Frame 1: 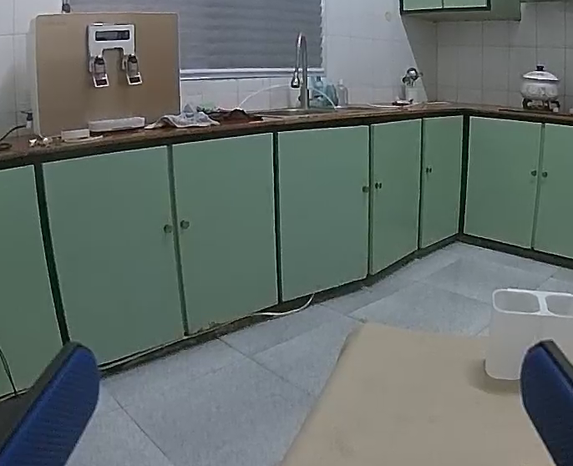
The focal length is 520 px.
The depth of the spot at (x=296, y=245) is 209cm.
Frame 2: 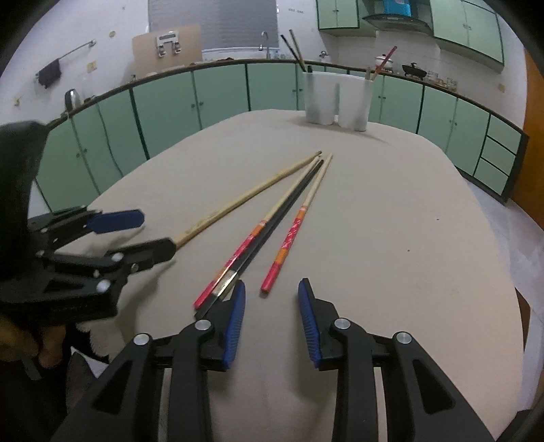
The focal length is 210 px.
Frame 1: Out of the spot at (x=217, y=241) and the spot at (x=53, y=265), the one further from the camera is the spot at (x=217, y=241).
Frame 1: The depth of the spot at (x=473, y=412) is 66cm.
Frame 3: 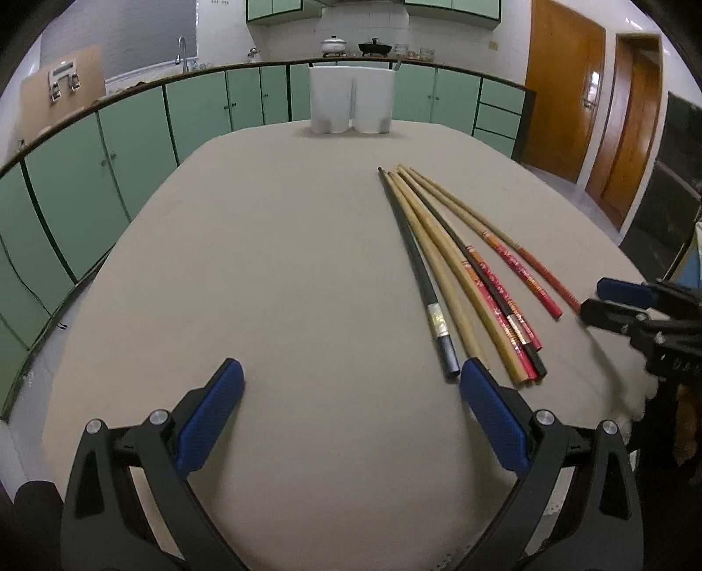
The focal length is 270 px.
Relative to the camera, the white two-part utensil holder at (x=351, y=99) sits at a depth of 38cm.
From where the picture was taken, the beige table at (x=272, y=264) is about 17cm away.
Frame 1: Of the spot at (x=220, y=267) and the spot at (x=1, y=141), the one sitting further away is the spot at (x=220, y=267).
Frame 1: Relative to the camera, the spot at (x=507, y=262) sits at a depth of 259cm.
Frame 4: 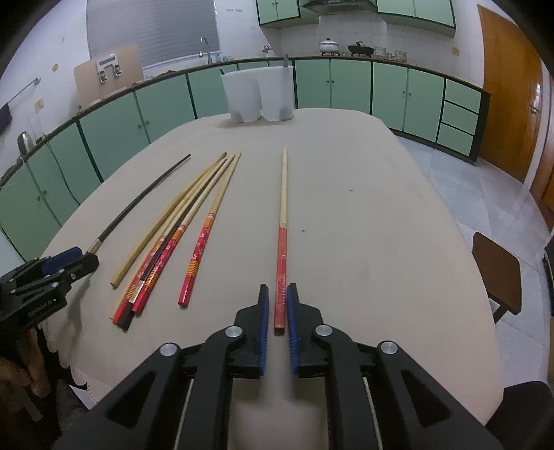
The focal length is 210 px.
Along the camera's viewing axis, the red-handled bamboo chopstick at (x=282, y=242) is 16cm out.
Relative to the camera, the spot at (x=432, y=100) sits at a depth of 127cm.
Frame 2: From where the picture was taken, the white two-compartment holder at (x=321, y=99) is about 38cm away.
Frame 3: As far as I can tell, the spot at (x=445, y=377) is 12cm from the camera.
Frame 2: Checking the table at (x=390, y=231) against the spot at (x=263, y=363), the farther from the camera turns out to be the table at (x=390, y=231).
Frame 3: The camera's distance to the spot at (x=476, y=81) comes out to 150cm.
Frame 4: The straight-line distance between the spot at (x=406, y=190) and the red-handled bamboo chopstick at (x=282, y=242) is 15cm.
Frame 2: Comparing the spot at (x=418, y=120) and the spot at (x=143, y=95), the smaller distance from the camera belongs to the spot at (x=143, y=95).
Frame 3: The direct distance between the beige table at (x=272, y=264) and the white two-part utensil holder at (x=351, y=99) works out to 37cm.
